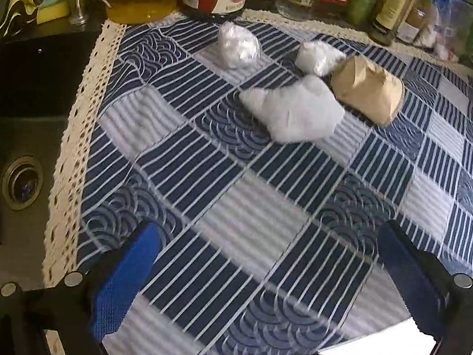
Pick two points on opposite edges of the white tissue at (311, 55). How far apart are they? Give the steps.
Real span ≈ 5.0 cm
Endpoints: (299, 48), (334, 68)
Span in pixels = √((334 − 299)² + (68 − 48)²) = 40 px
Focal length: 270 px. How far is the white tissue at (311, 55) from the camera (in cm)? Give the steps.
Distance from the camera = focal length × real span / span in pixels = 270 × 5.0 / 40 = 33.8 cm
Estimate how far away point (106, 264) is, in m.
0.072
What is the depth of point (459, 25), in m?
0.457
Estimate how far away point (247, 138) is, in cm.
27.1
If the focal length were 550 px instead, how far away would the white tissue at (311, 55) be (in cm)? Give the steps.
Distance from the camera = focal length × real span / span in pixels = 550 × 5.0 / 40 = 68.8 cm
